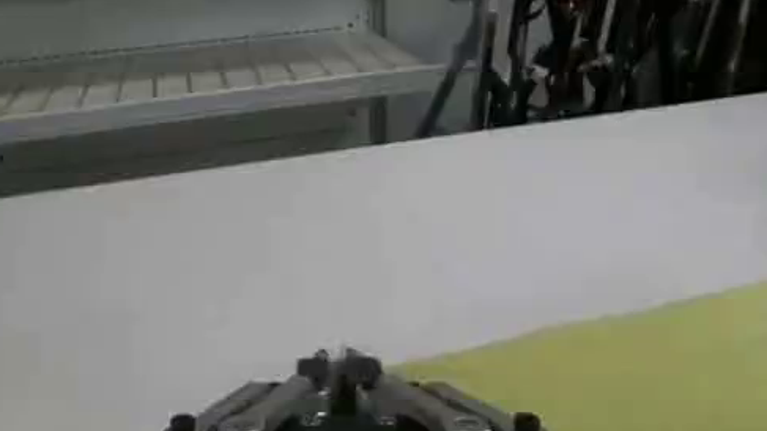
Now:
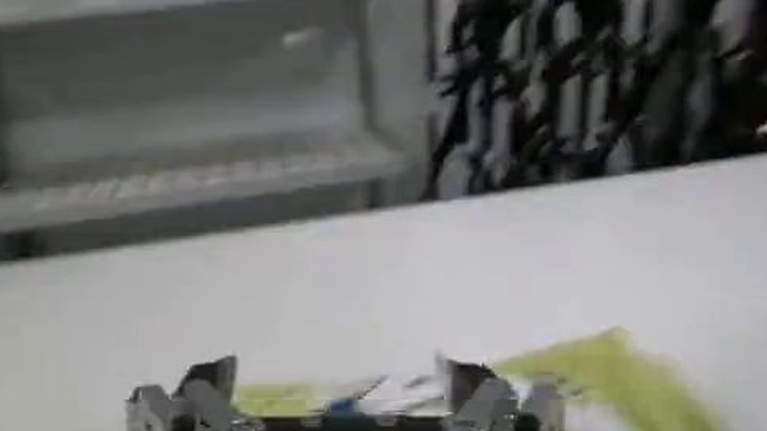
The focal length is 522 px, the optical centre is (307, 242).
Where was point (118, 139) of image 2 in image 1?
[75, 36]
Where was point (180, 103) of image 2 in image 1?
out of view
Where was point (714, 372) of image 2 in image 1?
out of view
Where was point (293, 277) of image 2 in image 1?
[421, 230]
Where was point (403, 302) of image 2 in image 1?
[620, 274]
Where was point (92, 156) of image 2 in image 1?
[42, 57]
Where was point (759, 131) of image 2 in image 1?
out of view
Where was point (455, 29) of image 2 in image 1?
out of view
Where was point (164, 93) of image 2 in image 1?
out of view
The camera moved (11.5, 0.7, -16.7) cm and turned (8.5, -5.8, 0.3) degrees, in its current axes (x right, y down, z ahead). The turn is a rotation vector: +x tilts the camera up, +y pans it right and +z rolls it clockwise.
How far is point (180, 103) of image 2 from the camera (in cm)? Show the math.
In image 1: out of view, so can't triangulate
Estimated depth ~ 130.1 cm
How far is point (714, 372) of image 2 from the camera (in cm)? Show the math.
In image 1: out of view, so can't triangulate
Estimated depth ~ 30.6 cm
